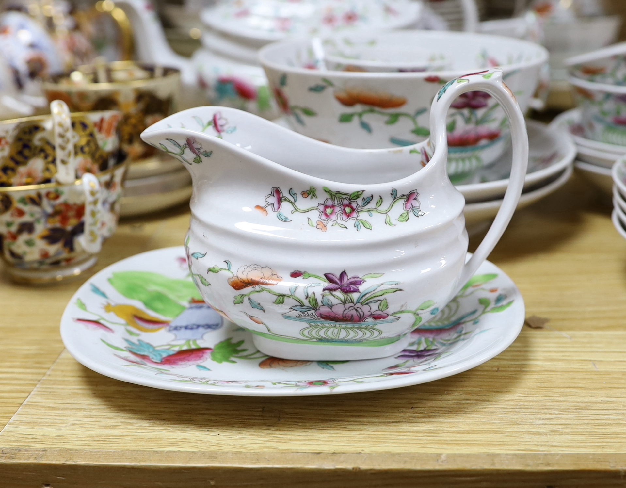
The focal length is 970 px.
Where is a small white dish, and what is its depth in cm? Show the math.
Position in the image: (230, 349)
Opposite edges: (60, 331), (508, 343)
Size in the image = √((508 − 60)² + (343 − 331)²) = 448 px
Physical size ≈ 19.6 cm
Depth = focal length × physical size ÷ size in the image = 970 × 19.6 ÷ 448 = 42.4 cm
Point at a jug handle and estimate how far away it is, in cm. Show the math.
Position in the image: (517, 139)
Opposite edges: (472, 275), (475, 74)
Size in the image = √((475 − 472)² + (275 − 74)²) = 201 px
Physical size ≈ 8.4 cm
Depth = focal length × physical size ÷ size in the image = 970 × 8.4 ÷ 201 = 40.5 cm
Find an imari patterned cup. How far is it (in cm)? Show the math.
Position in the image: (122, 96)
Opposite edges: (45, 83), (174, 109)
Size in the image = √((174 − 45)² + (109 − 83)²) = 132 px
Physical size ≈ 7.8 cm
Depth = focal length × physical size ÷ size in the image = 970 × 7.8 ÷ 132 = 57.3 cm
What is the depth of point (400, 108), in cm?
48.8
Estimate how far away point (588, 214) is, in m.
0.587
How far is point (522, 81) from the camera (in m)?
0.506
